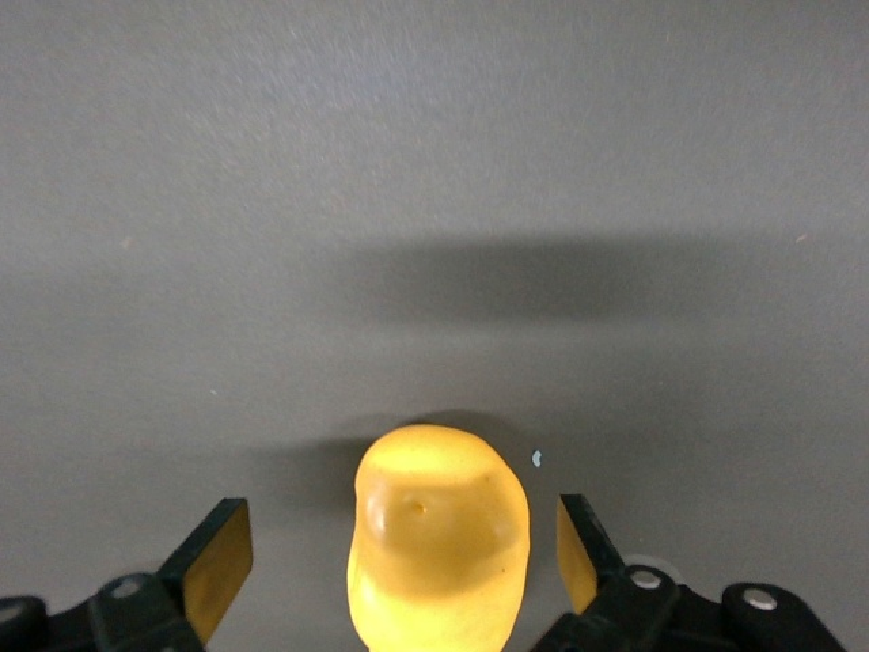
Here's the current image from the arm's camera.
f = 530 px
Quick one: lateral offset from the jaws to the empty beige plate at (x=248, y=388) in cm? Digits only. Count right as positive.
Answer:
not in the image
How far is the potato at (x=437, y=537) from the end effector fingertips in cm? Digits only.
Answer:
1.1
